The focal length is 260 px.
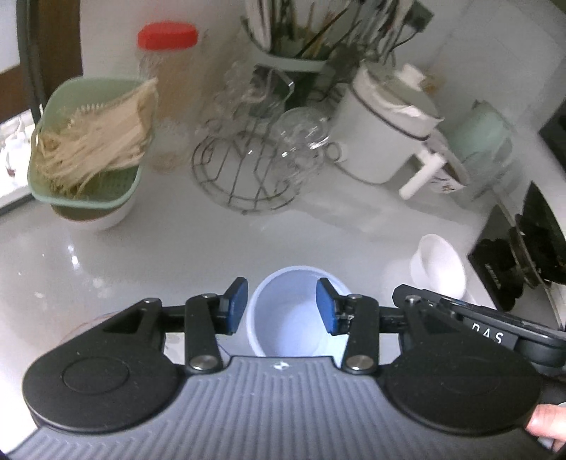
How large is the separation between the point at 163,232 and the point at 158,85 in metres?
0.191

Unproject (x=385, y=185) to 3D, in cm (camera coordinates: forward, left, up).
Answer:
(49.1, -20.6, 7.2)

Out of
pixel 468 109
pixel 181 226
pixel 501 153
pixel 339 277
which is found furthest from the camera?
pixel 468 109

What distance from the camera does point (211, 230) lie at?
317mm

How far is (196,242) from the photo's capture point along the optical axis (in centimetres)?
30.2

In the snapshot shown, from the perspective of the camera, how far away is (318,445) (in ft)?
0.113

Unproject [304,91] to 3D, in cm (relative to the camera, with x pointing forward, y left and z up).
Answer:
(48.0, -4.6, 26.0)

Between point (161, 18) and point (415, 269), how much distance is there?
1.798 feet

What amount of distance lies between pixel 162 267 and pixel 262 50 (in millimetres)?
345

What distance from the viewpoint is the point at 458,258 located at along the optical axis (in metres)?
0.379

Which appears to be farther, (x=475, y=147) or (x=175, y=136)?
(x=475, y=147)

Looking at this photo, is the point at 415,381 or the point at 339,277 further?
the point at 339,277

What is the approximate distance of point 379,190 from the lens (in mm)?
474

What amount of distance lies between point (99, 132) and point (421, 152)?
1.499 ft

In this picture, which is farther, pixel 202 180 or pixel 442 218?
pixel 442 218

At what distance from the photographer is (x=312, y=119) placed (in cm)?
28.1

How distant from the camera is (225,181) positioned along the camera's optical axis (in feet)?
1.189

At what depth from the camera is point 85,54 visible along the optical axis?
0.246 meters

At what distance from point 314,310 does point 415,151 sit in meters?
0.315

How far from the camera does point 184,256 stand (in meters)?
0.288

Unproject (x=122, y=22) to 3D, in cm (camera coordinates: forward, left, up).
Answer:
(24.8, 23.1, 29.1)

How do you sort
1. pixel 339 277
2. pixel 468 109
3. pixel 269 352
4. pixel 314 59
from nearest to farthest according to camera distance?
pixel 269 352
pixel 339 277
pixel 314 59
pixel 468 109

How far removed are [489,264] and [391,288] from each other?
1.145 ft
